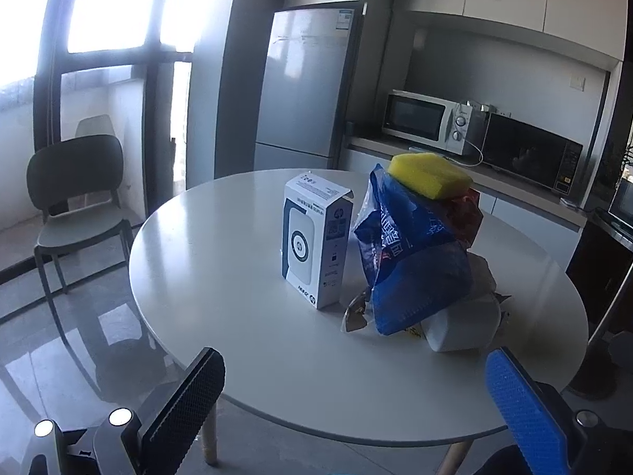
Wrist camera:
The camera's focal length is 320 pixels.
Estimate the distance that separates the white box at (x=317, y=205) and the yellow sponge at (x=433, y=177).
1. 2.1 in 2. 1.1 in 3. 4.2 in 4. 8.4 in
3.
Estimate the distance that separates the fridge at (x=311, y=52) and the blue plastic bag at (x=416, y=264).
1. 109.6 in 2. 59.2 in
2.
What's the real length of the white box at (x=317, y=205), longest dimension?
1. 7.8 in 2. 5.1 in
2.
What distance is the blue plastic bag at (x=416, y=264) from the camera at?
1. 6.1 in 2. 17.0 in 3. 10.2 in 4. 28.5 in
3.
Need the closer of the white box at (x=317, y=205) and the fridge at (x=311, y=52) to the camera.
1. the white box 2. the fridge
1.
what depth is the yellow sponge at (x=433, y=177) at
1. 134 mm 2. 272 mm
2.
